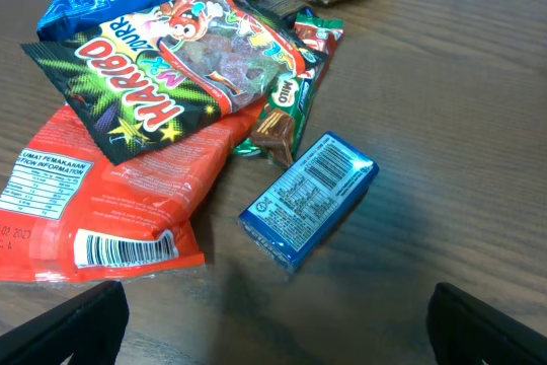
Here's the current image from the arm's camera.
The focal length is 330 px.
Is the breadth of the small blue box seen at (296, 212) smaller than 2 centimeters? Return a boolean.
False
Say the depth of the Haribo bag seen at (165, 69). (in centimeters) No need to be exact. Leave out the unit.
20
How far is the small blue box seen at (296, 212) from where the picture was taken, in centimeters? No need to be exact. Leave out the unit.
17
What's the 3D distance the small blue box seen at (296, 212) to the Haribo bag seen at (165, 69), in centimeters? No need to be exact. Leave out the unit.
12
